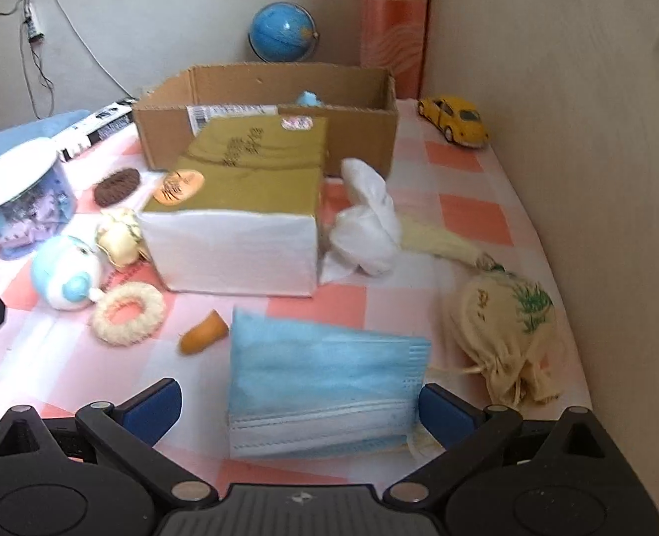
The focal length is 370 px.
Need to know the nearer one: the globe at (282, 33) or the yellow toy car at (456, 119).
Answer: yellow toy car
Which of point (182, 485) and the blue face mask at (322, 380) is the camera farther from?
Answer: blue face mask at (322, 380)
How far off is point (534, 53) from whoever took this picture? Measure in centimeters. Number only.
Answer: 26.4
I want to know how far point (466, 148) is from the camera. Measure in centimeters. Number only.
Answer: 37.6
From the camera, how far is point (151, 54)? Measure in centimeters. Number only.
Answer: 112.6
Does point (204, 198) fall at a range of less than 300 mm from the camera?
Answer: Yes.
